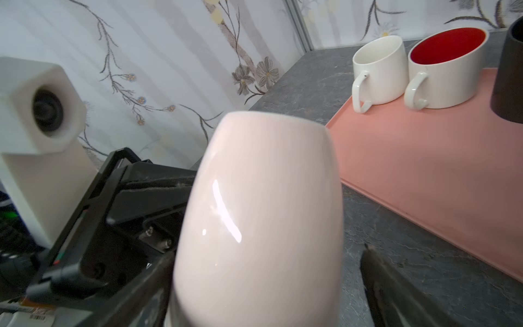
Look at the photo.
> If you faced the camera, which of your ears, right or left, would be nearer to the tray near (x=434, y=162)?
left
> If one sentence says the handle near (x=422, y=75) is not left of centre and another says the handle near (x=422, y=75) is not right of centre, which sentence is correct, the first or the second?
the first
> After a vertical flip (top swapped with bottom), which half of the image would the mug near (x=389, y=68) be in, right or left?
right
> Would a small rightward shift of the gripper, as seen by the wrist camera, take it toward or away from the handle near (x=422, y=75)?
toward
